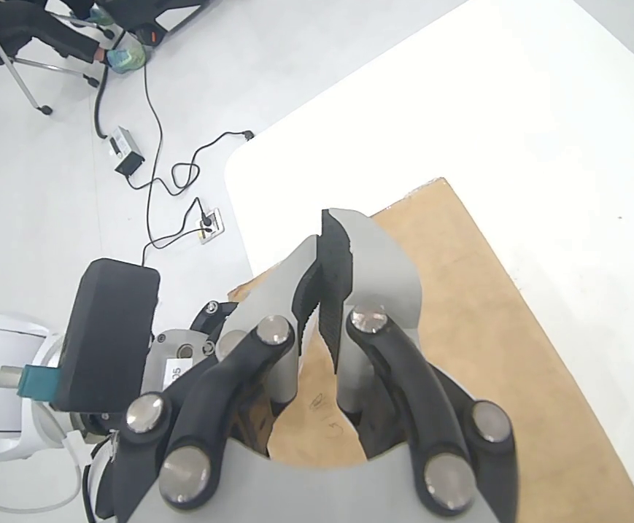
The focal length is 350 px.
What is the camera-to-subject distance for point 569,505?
21.2 centimetres

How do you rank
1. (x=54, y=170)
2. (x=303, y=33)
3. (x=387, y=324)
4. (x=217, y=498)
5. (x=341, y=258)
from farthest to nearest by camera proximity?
(x=54, y=170), (x=303, y=33), (x=341, y=258), (x=387, y=324), (x=217, y=498)

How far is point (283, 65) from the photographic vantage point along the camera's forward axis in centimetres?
143.3

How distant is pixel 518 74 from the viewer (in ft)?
1.45

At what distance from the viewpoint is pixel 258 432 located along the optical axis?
8.7 centimetres

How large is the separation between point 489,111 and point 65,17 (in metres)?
2.26

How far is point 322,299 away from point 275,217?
450 millimetres

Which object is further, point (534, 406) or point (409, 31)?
point (409, 31)

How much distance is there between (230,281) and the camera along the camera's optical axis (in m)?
1.29

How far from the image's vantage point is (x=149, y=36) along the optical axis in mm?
1732

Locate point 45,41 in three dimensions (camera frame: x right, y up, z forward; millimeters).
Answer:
(-1321, 1060, 1571)

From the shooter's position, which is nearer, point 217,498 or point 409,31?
point 217,498

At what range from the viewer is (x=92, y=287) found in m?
0.16

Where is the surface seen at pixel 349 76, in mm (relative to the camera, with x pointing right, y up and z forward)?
(48, 304, 554)

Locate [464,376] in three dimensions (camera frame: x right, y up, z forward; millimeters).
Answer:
(105, -83, 253)

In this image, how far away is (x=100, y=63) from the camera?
178.3cm

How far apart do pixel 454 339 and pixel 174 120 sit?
5.647ft

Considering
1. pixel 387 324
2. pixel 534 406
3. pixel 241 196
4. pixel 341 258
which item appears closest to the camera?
pixel 387 324

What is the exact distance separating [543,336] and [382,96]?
0.42 m

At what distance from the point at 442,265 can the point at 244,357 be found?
22.7cm

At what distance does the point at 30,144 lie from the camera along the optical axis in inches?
81.26

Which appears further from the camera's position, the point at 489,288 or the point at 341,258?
the point at 489,288

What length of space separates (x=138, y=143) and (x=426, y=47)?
5.184 ft
